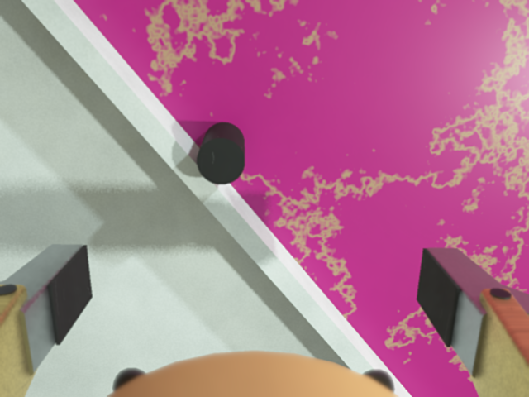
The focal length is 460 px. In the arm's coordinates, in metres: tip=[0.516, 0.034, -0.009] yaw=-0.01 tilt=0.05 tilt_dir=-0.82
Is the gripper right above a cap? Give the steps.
Cap: at (221, 154)
Going straight down, the gripper lands at: (252, 208)
Offset right in the picture ≈ -0.011 m
Offset up in the picture ≈ 0.031 m
Picture right, in the arm's axes = (cos(yaw), sin(yaw)) = (cos(-0.01), sin(-0.01)) = (1.000, -0.010)
Picture up, in the arm's axes = (-sin(yaw), cos(yaw)) = (0.010, 1.000)
Move = offset right × picture right + offset up × picture up = -0.011 × (1.000, -0.010) + 0.031 × (0.010, 1.000) = (-0.011, 0.031) m
New position = tip + move = (0.516, 0.034) + (-0.011, 0.031) = (0.505, 0.065) m
Length of the move = √((-0.011)² + 0.031²) = 0.033 m
Lined up (within 0.02 m)? 0.033 ≥ 0.02, so no
